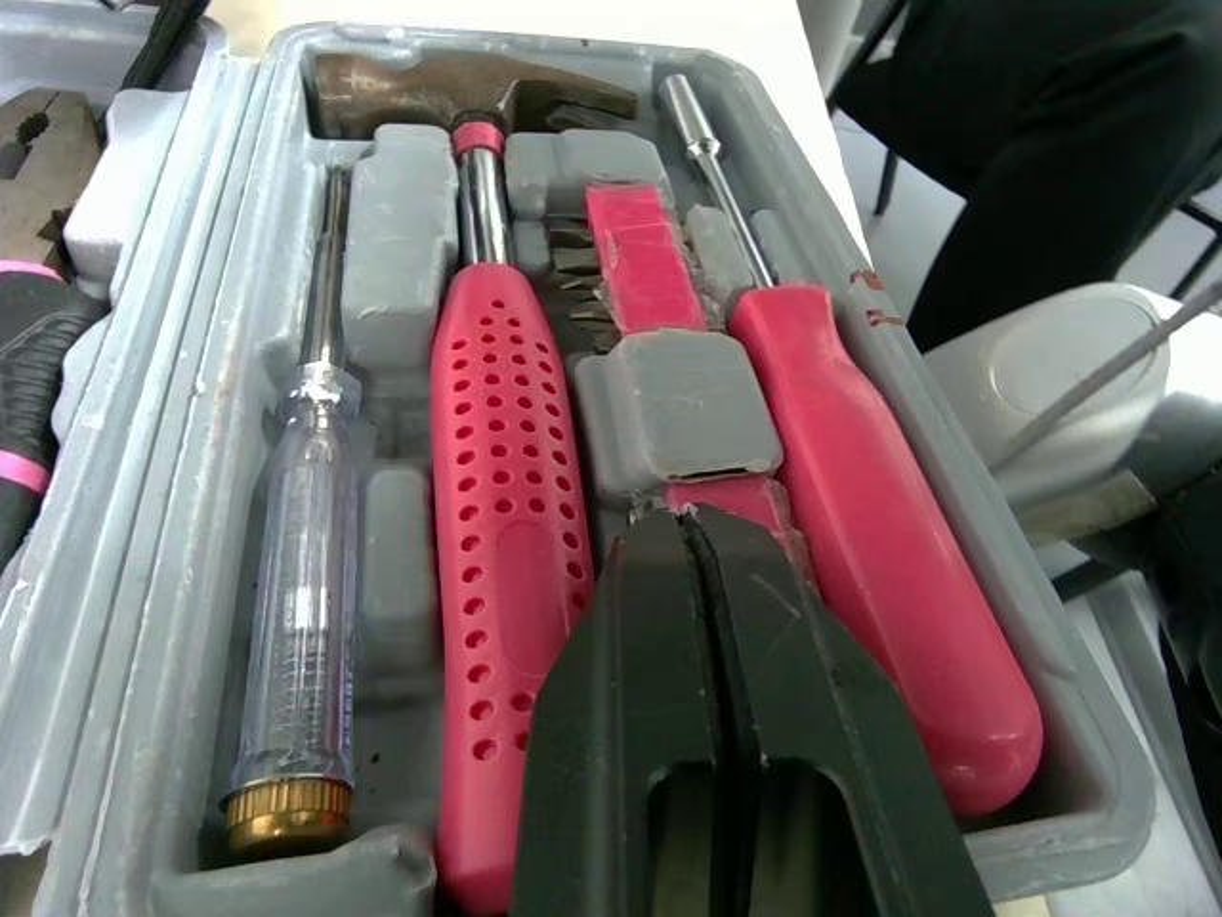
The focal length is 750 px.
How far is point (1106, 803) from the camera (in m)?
0.084
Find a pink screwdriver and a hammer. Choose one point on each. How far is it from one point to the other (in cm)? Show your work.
Pink screwdriver: pixel (871, 516), depth ≈ 10.0 cm
Hammer: pixel (499, 438), depth ≈ 10.4 cm
Difference in the image plane ≈ 5.2 cm
Depth difference = 10.4 - 10.0 = 0.4 cm
Straight-line distance = √(difference in the image plane² + depth difference²) = √(5.2² + 0.4²) = 5.2 cm
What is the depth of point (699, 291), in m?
0.133
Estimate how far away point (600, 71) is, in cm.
17.5
